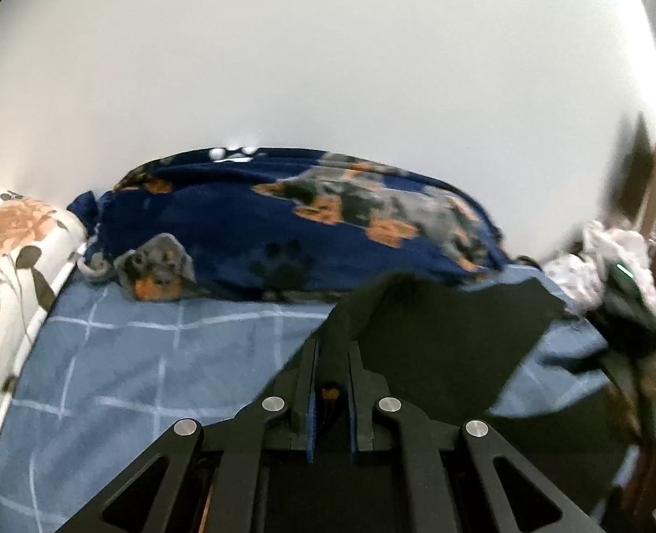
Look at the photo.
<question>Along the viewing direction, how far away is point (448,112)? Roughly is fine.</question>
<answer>50 cm</answer>
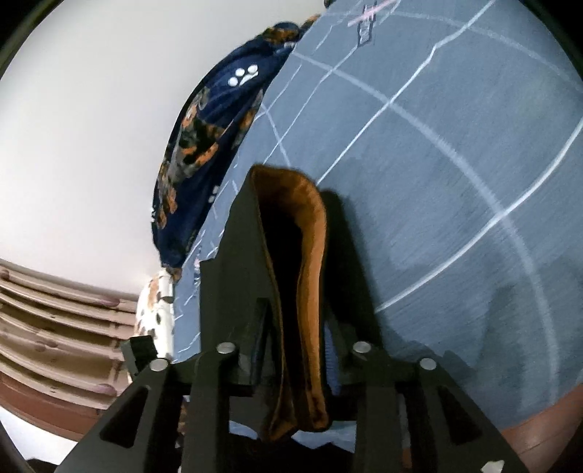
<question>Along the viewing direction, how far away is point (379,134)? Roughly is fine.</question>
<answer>15 cm</answer>
